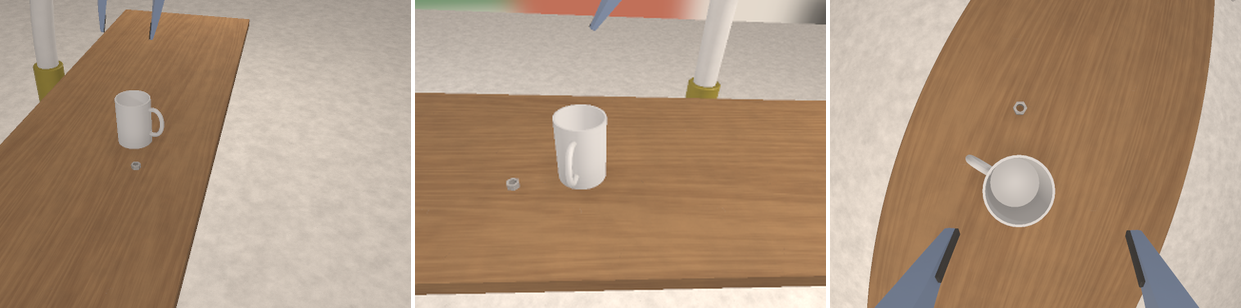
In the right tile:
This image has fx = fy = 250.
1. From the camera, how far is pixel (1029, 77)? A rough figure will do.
41 centimeters.
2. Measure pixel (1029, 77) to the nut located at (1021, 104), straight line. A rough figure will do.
5 centimeters.
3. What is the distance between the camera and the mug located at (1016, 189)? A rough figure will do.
40 centimeters.
